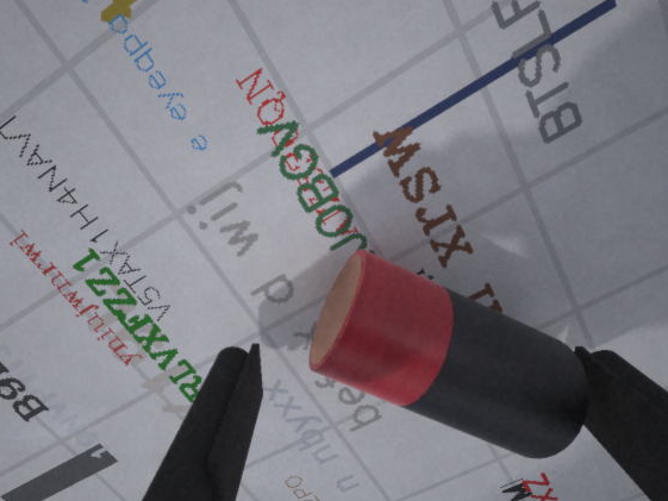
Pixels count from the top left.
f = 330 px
<question>Could you estimate how far the battery at (x=449, y=358) is from the camera, in centimeters?</question>
<answer>7.1</answer>
<question>Tell me how far into the scene the spot at pixel (x=561, y=37) sits, measured from the camera. Measure in centimeters.</question>
<answer>8.2</answer>
<question>depth of the spot at pixel (x=650, y=30)
Measure in centimeters.</question>
<answer>8.2</answer>
<question>At what distance from the camera does the spot at pixel (x=116, y=217) appear, in centimeters?</question>
<answer>9.3</answer>
<question>The spot at pixel (x=588, y=94) is how far from the camera, in centimeters?</question>
<answer>8.6</answer>
<question>Say the depth of the spot at pixel (x=601, y=199). Measure in centimeters.</question>
<answer>9.4</answer>
<question>I need to know which of the spot at pixel (x=225, y=62) and the spot at pixel (x=649, y=282) is farther from the camera.</question>
<answer>spot at pixel (x=649, y=282)</answer>
<question>how far is the spot at pixel (x=116, y=217) from the battery at (x=449, y=358) in real life
Measure in centimeters.</question>
<answer>9.6</answer>
